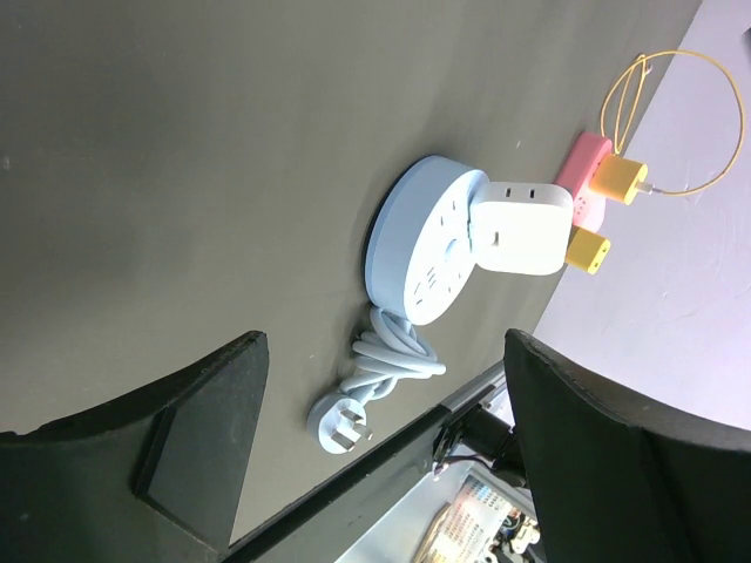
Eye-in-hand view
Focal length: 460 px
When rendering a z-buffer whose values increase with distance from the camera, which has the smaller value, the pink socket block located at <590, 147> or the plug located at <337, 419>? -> The plug
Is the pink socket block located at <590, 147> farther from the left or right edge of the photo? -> Left
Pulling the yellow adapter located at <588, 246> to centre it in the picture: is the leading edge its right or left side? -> Left
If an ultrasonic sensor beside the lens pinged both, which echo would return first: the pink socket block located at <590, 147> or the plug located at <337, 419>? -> The plug
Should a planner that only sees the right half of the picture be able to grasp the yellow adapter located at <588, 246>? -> Yes
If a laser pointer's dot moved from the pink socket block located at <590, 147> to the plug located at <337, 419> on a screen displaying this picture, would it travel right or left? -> Left
